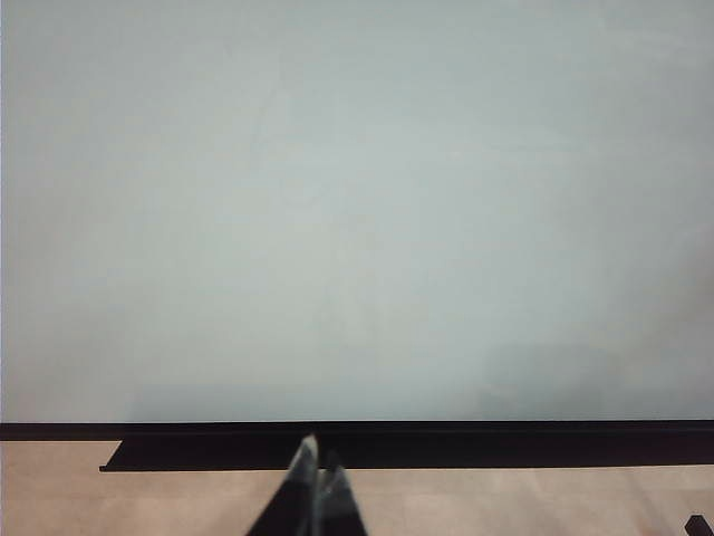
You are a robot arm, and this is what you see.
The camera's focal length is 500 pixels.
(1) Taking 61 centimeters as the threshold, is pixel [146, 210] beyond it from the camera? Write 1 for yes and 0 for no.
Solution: 0
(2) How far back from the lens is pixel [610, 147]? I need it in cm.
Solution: 47.0
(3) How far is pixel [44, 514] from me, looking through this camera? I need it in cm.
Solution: 46.0
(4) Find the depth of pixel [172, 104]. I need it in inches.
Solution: 17.3
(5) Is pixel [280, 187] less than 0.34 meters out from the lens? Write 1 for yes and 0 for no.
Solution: 0
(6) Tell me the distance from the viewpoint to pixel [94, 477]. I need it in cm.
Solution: 49.9
